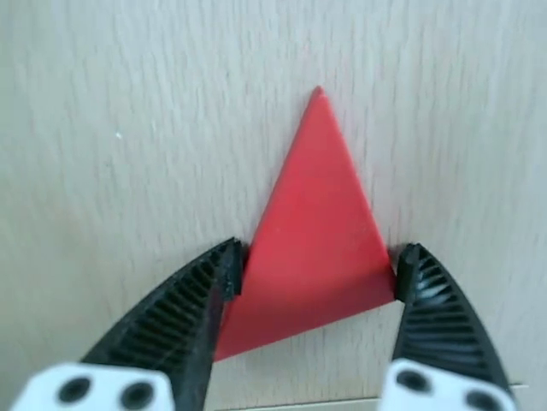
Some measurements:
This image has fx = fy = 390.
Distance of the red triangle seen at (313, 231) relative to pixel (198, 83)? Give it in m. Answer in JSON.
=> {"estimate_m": 0.052}
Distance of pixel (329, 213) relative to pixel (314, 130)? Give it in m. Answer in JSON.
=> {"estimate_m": 0.024}
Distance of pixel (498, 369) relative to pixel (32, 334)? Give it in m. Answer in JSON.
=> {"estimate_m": 0.142}
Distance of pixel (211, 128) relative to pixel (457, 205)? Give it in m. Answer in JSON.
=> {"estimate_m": 0.075}
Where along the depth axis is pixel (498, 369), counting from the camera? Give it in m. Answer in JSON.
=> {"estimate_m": 0.078}
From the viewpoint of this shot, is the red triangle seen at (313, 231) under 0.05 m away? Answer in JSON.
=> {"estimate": false}
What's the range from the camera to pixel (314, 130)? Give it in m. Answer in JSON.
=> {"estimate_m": 0.103}
